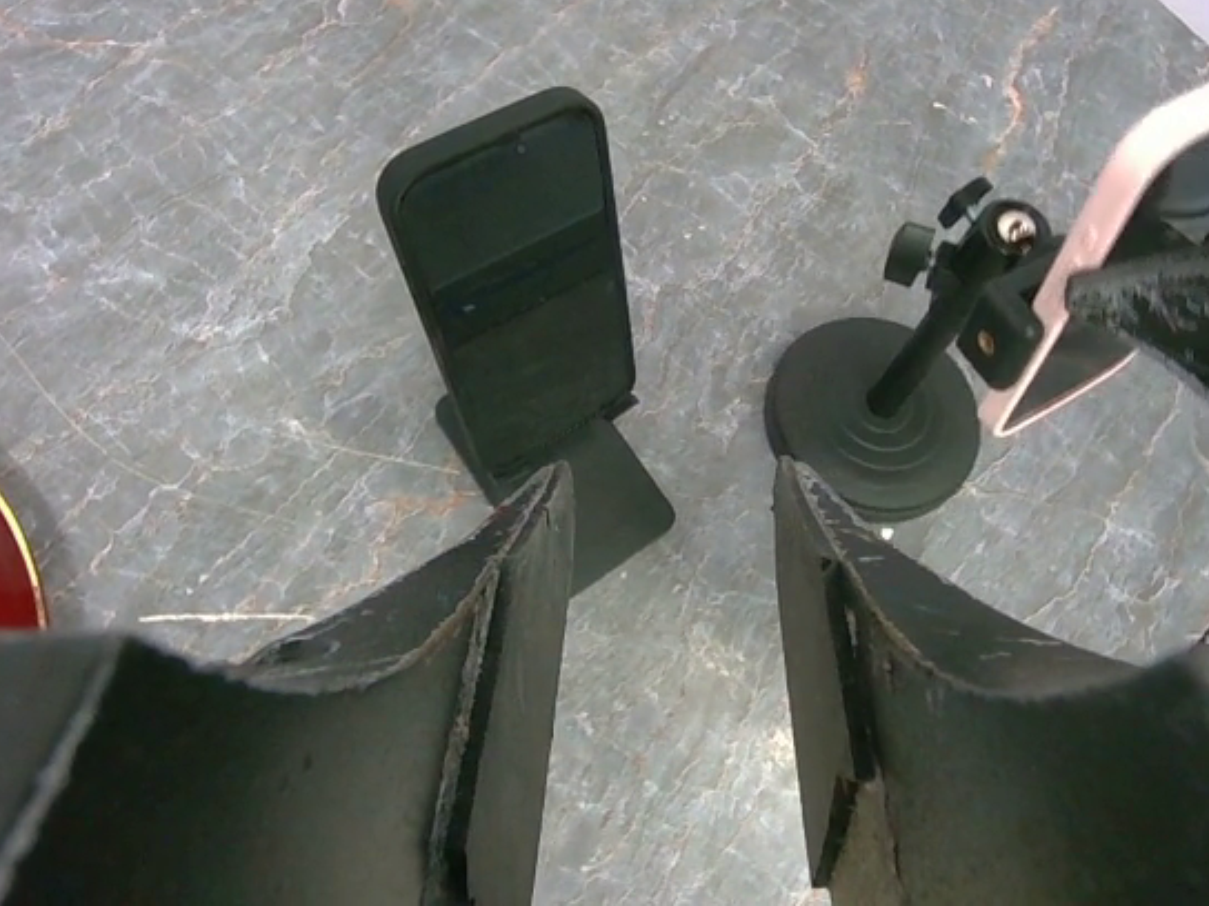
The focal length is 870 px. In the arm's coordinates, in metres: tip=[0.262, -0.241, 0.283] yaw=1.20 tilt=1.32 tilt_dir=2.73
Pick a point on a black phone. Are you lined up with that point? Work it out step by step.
Black phone: at (512, 274)
Spot straight below the gripper: (582, 668)
Offset right in the image ~ -0.038 m
Offset up in the image ~ 0.108 m
Image right, in the arm's axes = (cos(yaw), sin(yaw)) = (cos(1.20), sin(1.20)) = (0.362, 0.932)
Image up, in the arm's axes = (-sin(yaw), cos(yaw)) = (-0.932, 0.362)
Move = offset right * image right + offset up * image up = -0.038 * (0.362, 0.932) + 0.108 * (-0.932, 0.362) = (-0.114, 0.004) m
Goal = tip + move = (0.262, -0.241) + (-0.114, 0.004) = (0.148, -0.237) m
Length of the move = sqrt((-0.114)**2 + 0.004**2) = 0.114 m
Lined up (within 0.02 m)? 0.114 >= 0.02, so no
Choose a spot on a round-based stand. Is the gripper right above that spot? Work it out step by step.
Round-based stand: at (876, 423)
Spot straight below the gripper: (582, 668)
Offset right in the image ~ 0.142 m
Offset up in the image ~ 0.120 m
Image right, in the arm's axes = (cos(yaw), sin(yaw)) = (cos(1.20), sin(1.20)) = (0.362, 0.932)
Image up, in the arm's axes = (-sin(yaw), cos(yaw)) = (-0.932, 0.362)
Move = offset right * image right + offset up * image up = 0.142 * (0.362, 0.932) + 0.120 * (-0.932, 0.362) = (-0.060, 0.176) m
Goal = tip + move = (0.262, -0.241) + (-0.060, 0.176) = (0.202, -0.065) m
Length of the move = sqrt((-0.060)**2 + 0.176**2) = 0.186 m
Lined up (within 0.02 m)? 0.186 >= 0.02, so no
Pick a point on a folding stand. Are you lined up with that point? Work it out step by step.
Folding stand: at (594, 509)
Spot straight below the gripper: (582, 668)
Offset right in the image ~ 0.002 m
Offset up in the image ~ 0.070 m
Image right, in the arm's axes = (cos(yaw), sin(yaw)) = (cos(1.20), sin(1.20)) = (0.362, 0.932)
Image up, in the arm's axes = (-sin(yaw), cos(yaw)) = (-0.932, 0.362)
Move = offset right * image right + offset up * image up = 0.002 * (0.362, 0.932) + 0.070 * (-0.932, 0.362) = (-0.065, 0.027) m
Goal = tip + move = (0.262, -0.241) + (-0.065, 0.027) = (0.197, -0.214) m
Length of the move = sqrt((-0.065)**2 + 0.027**2) = 0.070 m
Lined up (within 0.02 m)? 0.070 >= 0.02, so no
